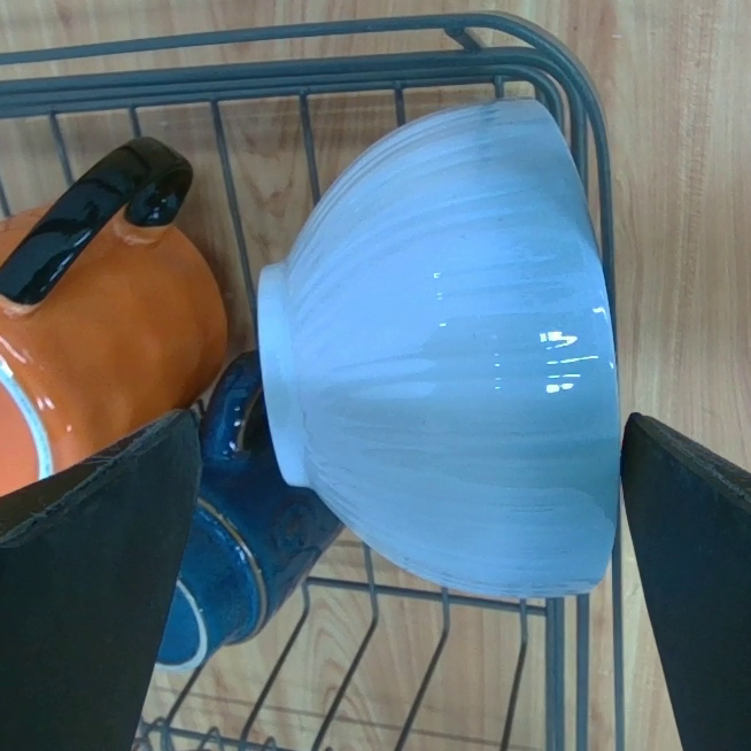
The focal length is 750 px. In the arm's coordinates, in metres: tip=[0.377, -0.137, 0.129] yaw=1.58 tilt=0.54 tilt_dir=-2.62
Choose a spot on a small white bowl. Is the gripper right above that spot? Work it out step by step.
Small white bowl: pixel (446, 347)
Spot straight below the gripper: (411, 439)
Error right in the picture ≈ 0.007 m
Error up in the picture ≈ 0.023 m
Picture right, in the arm's axes = (cos(yaw), sin(yaw)) = (cos(1.58), sin(1.58)) = (-0.009, 1.000)
Picture up, in the arm's axes = (-sin(yaw), cos(yaw)) = (-1.000, -0.009)
Move = error right × picture right + error up × picture up = 0.007 × (-0.009, 1.000) + 0.023 × (-1.000, -0.009) = (-0.023, 0.007) m
Target = tip + move = (0.377, -0.137) + (-0.023, 0.007) = (0.354, -0.130) m
Length of the move = √((-0.023)² + 0.007²) = 0.024 m
Lined up (within 0.02 m)? 0.024 ≥ 0.02, so no
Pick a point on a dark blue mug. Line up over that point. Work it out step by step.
Dark blue mug: pixel (238, 552)
Spot straight below the gripper: (411, 439)
Error right in the picture ≈ -0.062 m
Error up in the picture ≈ -0.066 m
Picture right, in the arm's axes = (cos(yaw), sin(yaw)) = (cos(1.58), sin(1.58)) = (-0.009, 1.000)
Picture up, in the arm's axes = (-sin(yaw), cos(yaw)) = (-1.000, -0.009)
Move = error right × picture right + error up × picture up = -0.062 × (-0.009, 1.000) + (-0.066) × (-1.000, -0.009) = (0.067, -0.061) m
Target = tip + move = (0.377, -0.137) + (0.067, -0.061) = (0.444, -0.198) m
Length of the move = √(0.067² + (-0.061)²) = 0.091 m
Lined up to begin with (within 0.02 m)? 0.091 ≥ 0.02, so no
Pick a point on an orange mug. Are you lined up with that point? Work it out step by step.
Orange mug: pixel (16, 364)
Spot straight below the gripper: (411, 439)
Error right in the picture ≈ -0.105 m
Error up in the picture ≈ -0.002 m
Picture right, in the arm's axes = (cos(yaw), sin(yaw)) = (cos(1.58), sin(1.58)) = (-0.009, 1.000)
Picture up, in the arm's axes = (-sin(yaw), cos(yaw)) = (-1.000, -0.009)
Move = error right × picture right + error up × picture up = -0.105 × (-0.009, 1.000) + (-0.002) × (-1.000, -0.009) = (0.003, -0.105) m
Target = tip + move = (0.377, -0.137) + (0.003, -0.105) = (0.380, -0.242) m
Length of the move = √(0.003² + (-0.105)²) = 0.105 m
Lined up (within 0.02 m)? 0.105 ≥ 0.02, so no
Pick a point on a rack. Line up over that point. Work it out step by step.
Rack: pixel (187, 48)
Spot straight below the gripper: (411, 439)
Error right in the picture ≈ -0.114 m
Error up in the picture ≈ 0.068 m
Picture right, in the arm's axes = (cos(yaw), sin(yaw)) = (cos(1.58), sin(1.58)) = (-0.009, 1.000)
Picture up, in the arm's axes = (-sin(yaw), cos(yaw)) = (-1.000, -0.009)
Move = error right × picture right + error up × picture up = -0.114 × (-0.009, 1.000) + 0.068 × (-1.000, -0.009) = (-0.067, -0.115) m
Target = tip + move = (0.377, -0.137) + (-0.067, -0.115) = (0.310, -0.252) m
Length of the move = √((-0.067)² + (-0.115)²) = 0.133 m
Lined up to begin with (within 0.02 m)? 0.133 ≥ 0.02, so no
